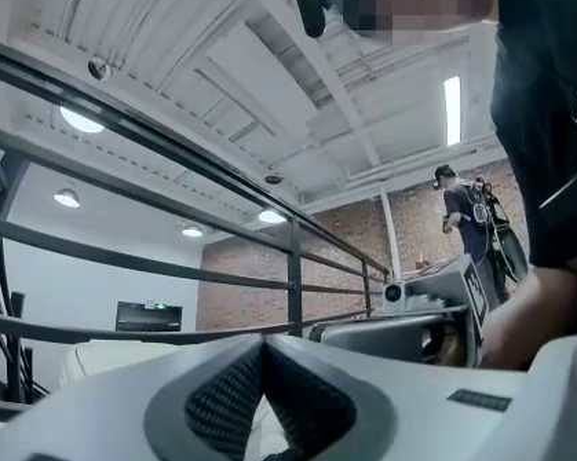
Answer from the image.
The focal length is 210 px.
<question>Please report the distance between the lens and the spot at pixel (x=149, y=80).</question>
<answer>About 2.28 metres</answer>
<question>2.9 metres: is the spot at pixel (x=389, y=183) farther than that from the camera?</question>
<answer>Yep</answer>
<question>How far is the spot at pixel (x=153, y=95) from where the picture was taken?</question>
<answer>About 2.46 metres</answer>
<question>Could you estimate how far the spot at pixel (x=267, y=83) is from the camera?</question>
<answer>About 2.32 metres</answer>
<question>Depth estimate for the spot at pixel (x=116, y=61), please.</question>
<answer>About 1.83 metres</answer>
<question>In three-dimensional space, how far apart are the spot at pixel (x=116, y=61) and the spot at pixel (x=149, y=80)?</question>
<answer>About 0.58 metres</answer>
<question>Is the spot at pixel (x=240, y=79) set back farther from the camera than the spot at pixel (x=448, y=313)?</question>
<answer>Yep</answer>
